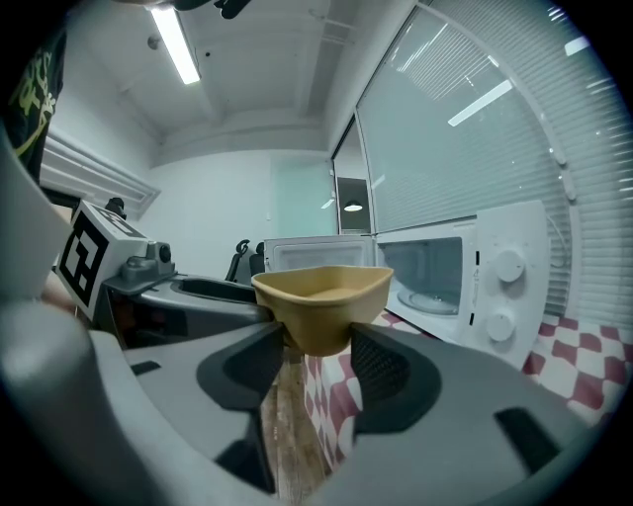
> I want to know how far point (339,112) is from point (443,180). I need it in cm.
170.9
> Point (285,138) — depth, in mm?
1971
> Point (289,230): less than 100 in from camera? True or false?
True
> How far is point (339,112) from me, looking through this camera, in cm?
145.2
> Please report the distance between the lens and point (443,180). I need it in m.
0.513
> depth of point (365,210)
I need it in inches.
82.2
